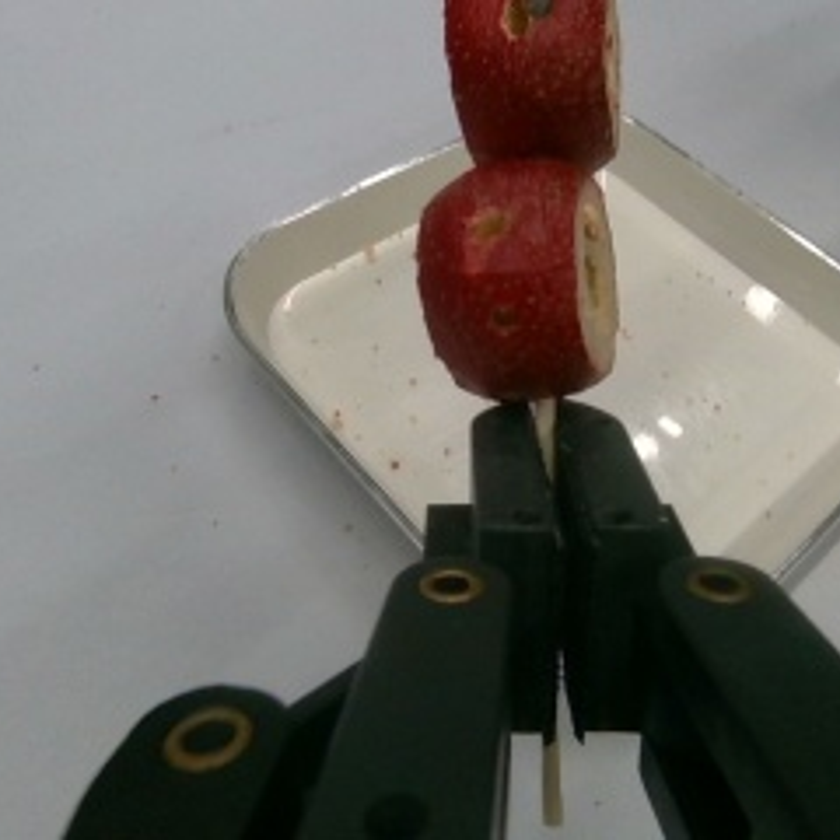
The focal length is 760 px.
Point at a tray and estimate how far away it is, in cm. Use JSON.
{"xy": [775, 386], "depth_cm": 21.1}
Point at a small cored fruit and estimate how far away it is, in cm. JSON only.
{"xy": [516, 281], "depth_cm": 8.6}
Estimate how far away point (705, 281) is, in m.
0.232
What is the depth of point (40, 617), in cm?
15.9
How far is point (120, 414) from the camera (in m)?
0.188
